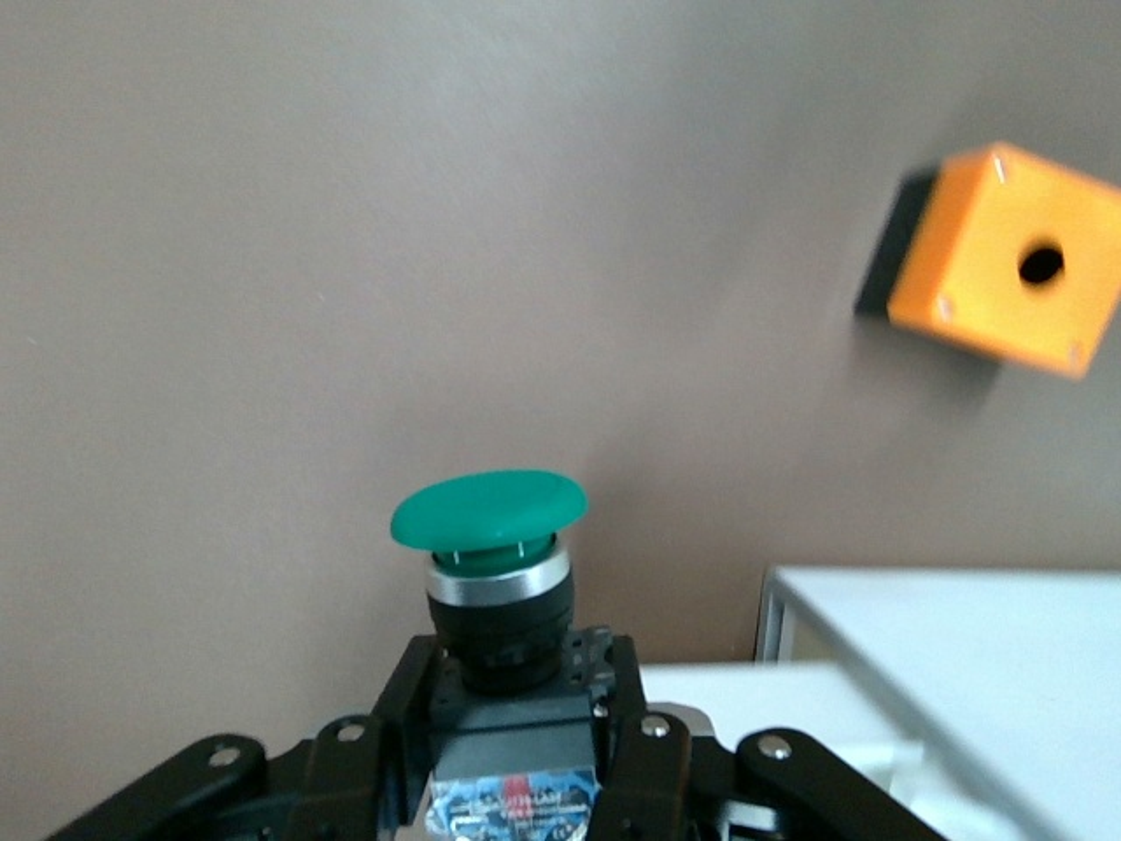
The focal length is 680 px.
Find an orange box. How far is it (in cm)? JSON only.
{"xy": [1009, 275], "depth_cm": 27.2}
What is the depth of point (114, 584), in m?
0.322
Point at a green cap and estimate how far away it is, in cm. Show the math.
Location: (487, 524)
Opposite edges: (391, 533), (583, 514)
Apparent size = sqrt((583 - 391)^2 + (533 - 514)^2) = 193 px
Real size: about 3.7 cm
Distance from the camera = focal length * real size / apparent size = 680 * 3.7 / 193 = 13.0 cm
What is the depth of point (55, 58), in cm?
27.7
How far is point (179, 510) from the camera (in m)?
0.319
